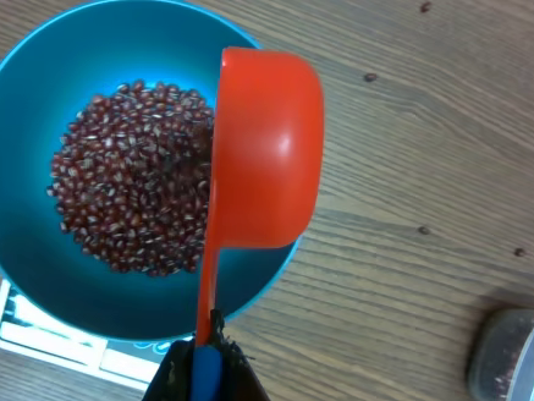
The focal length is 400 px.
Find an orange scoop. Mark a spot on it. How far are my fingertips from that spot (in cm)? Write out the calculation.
Where the fingertips would meet: pixel (215, 364), depth ≈ 9.5 cm
Orange scoop: pixel (267, 147), depth ≈ 10.1 cm
Forward = object depth - fingertip depth = 10.1 - 9.5 = 0.6 cm
Right of the fingertips ≈ 1.3 cm
Down from the fingertips ≈ -5.3 cm
Straight-line distance = √(forward² + right² + down²) = √(0.6² + 1.3² + (-5.3)²) = 5.5 cm
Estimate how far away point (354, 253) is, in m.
0.307
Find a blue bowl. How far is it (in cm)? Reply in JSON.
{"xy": [115, 42], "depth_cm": 21.4}
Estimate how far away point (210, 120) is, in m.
0.241
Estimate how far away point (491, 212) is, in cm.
31.5
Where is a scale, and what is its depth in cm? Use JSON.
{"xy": [28, 334], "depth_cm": 27.3}
